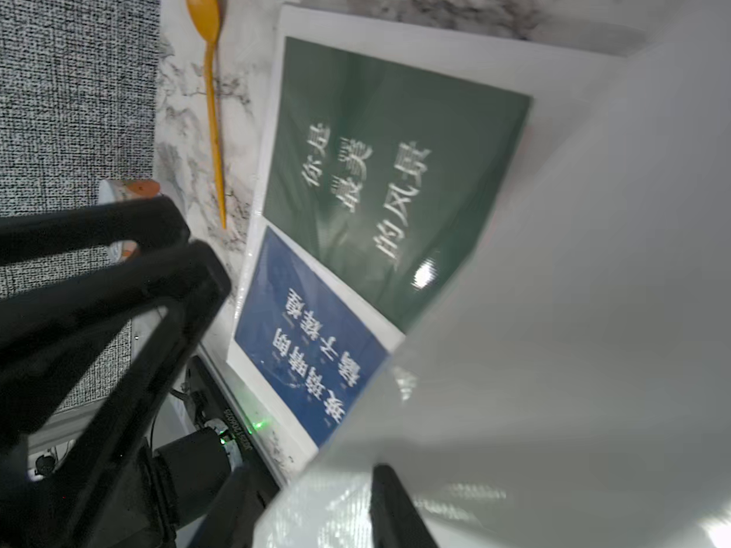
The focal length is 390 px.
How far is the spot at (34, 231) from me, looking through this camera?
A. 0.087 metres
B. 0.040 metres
A.
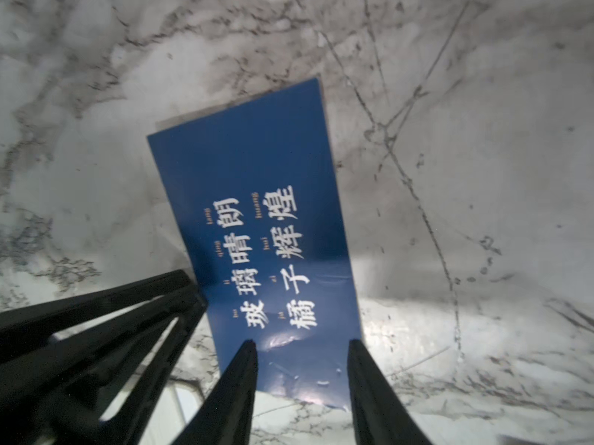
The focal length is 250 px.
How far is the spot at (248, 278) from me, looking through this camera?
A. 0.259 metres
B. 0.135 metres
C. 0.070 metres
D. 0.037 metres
B.
